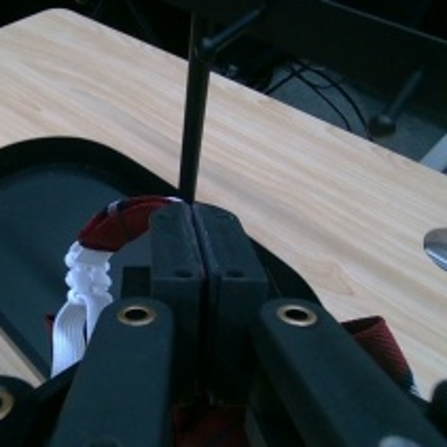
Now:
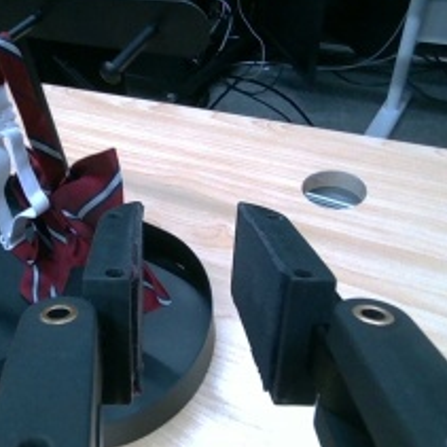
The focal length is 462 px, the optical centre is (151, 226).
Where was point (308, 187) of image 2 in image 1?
[426, 241]
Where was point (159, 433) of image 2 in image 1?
out of view
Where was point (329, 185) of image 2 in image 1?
out of view
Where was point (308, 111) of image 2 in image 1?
[369, 119]
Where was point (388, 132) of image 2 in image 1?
out of view
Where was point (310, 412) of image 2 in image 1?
out of view
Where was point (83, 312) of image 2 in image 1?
on the gripper
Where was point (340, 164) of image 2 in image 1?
out of view
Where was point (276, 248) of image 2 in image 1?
on the gripper
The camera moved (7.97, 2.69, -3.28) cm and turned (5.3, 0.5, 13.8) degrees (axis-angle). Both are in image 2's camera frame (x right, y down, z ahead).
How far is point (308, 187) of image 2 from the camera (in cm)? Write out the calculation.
Same point in image 1: (426, 241)
Lens distortion: small
Corrected for the turn = (426, 241) rotated by (-5.3, -0.5, -13.8) degrees = (422, 218)
Parallax in x = 422 - 308 = 114 px
Pixels from centre = 422 - 151 = 271 px
Depth = (focal length * move right - pixels from centre * move ahead) / parallax = (462 * 7.97 - 271 * (-3.28)) / 114 = (3682.14 - (-888.88)) / 114 = 4571.02 / 114 = 40.1 cm
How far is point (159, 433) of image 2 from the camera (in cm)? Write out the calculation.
Same point in image 1: out of view, so can't triangulate
Depth by eye ~ 25.2 cm
